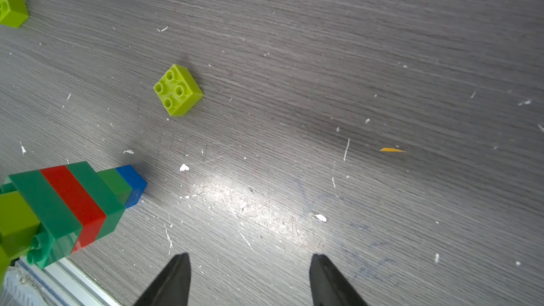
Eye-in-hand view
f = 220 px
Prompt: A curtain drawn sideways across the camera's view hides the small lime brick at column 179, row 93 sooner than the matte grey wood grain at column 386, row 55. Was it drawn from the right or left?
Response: left

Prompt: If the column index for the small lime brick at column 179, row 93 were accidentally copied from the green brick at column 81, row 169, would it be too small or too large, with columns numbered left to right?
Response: too small

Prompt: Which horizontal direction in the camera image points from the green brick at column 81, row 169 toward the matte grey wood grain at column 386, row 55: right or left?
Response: right

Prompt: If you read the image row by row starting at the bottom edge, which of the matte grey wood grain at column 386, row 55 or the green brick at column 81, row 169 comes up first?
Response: the green brick

